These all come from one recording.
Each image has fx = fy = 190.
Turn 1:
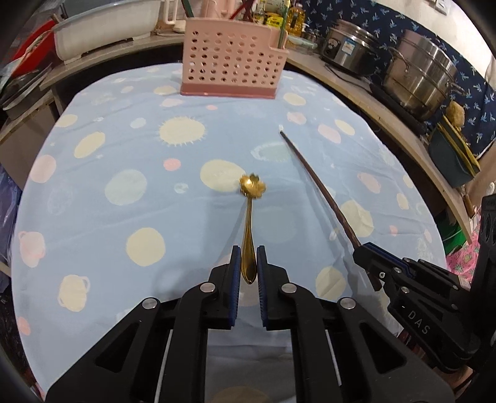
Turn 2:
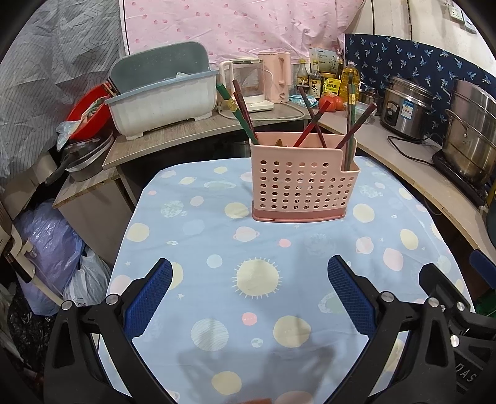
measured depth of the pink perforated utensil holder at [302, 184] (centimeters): 29.2
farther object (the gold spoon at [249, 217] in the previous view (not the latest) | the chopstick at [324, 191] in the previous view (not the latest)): chopstick
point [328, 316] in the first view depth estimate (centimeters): 6.4
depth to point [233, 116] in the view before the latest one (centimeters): 27.0
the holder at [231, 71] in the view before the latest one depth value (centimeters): 27.4
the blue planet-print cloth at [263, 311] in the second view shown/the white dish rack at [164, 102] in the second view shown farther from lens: white dish rack
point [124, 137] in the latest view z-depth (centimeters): 62.0
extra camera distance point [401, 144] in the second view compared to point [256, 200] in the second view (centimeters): 22.2
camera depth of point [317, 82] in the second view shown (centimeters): 87.5
